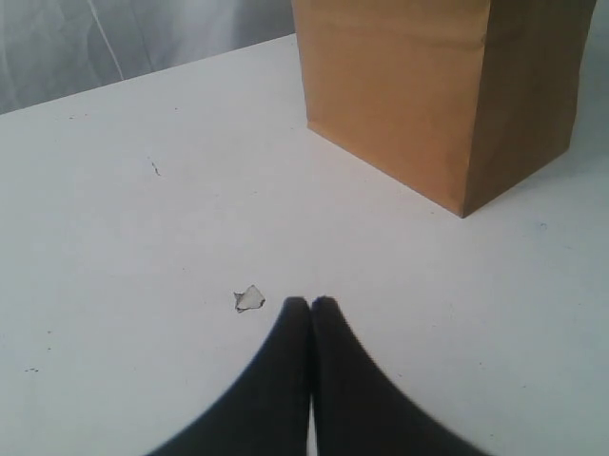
The depth at the spot at (538, 248) is 13.0 inches.
The real-world distance between the spot at (538, 248) and the spot at (343, 372) is approximately 11.6 inches.
The estimated depth of the spot at (513, 418) from the camera is 9.3 inches.
The real-world distance between the spot at (358, 193) and the spot at (88, 114) is approximately 15.5 inches.
